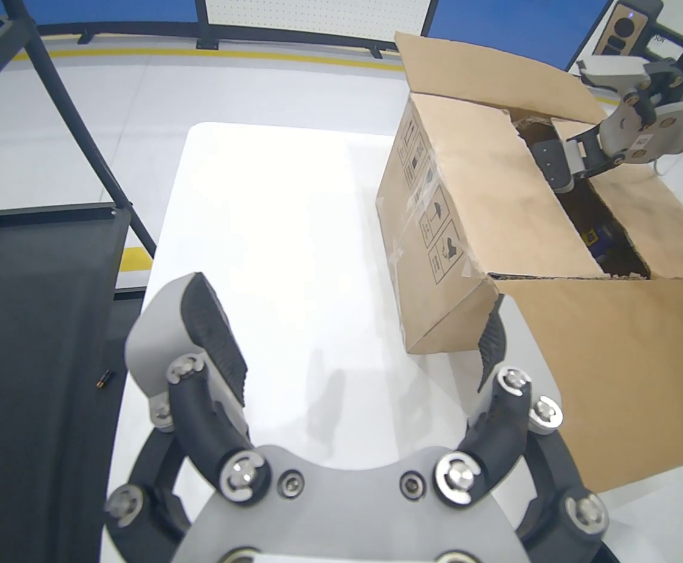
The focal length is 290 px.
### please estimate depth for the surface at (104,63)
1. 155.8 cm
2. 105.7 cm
1. 155.8 cm

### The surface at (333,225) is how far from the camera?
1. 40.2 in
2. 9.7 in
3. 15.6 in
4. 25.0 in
3. 15.6 in

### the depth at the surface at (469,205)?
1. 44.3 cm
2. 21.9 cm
2. 21.9 cm

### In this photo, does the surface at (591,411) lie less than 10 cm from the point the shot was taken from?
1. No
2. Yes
1. No

